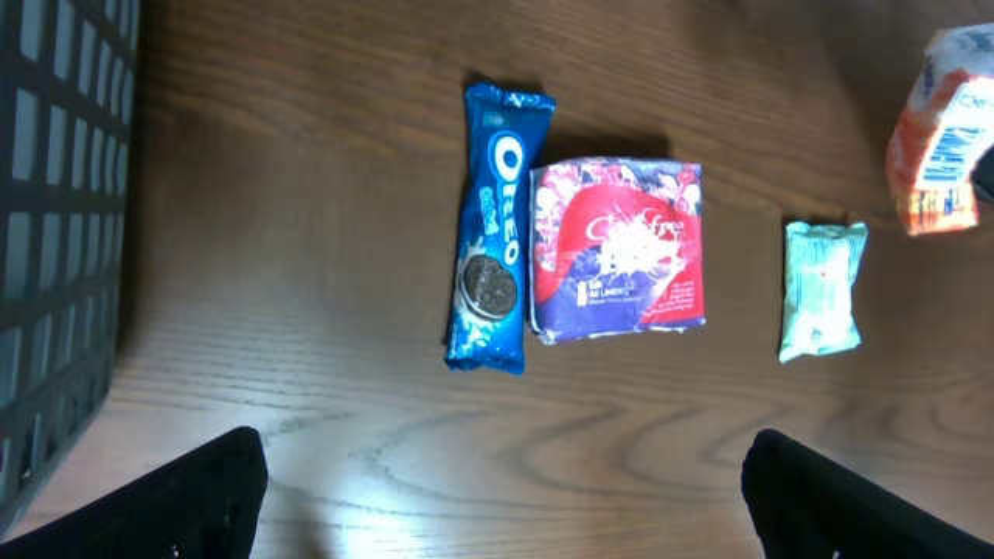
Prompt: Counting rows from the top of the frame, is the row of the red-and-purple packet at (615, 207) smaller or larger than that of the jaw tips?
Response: Smaller

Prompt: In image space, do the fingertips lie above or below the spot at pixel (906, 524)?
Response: Above

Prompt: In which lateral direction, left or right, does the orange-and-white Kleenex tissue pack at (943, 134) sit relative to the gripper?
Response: Right

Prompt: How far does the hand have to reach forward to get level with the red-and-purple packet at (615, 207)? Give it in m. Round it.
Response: 0.25 m

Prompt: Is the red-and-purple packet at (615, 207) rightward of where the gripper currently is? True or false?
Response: True

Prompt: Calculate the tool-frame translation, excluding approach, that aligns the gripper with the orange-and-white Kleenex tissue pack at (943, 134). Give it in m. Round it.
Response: Right by 0.18 m; up by 0.04 m

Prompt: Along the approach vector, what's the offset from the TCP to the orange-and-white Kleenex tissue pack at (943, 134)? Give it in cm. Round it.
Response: 13 cm

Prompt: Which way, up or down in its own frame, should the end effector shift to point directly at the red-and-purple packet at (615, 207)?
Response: Down

